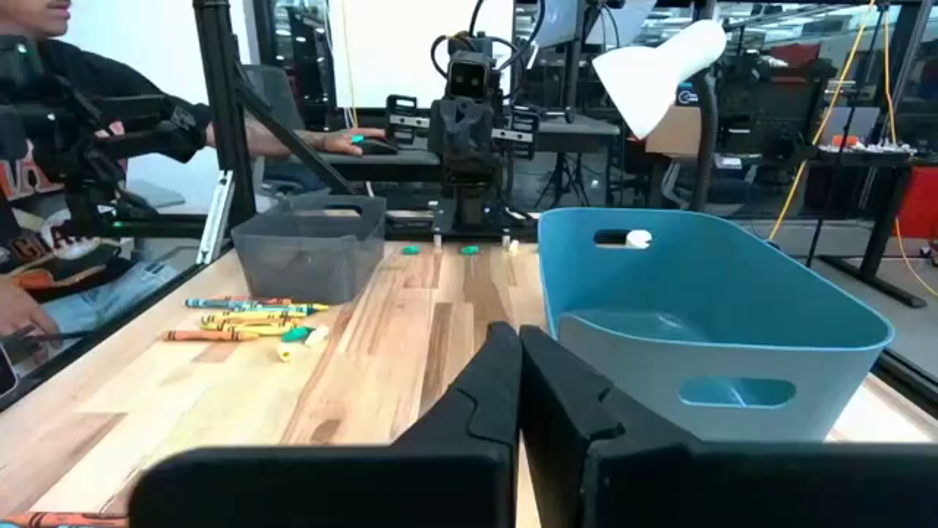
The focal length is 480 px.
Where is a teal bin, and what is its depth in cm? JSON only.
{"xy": [718, 330], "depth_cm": 44.8}
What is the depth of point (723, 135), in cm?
221.8
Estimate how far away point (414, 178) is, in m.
1.156
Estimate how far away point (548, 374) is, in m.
0.079
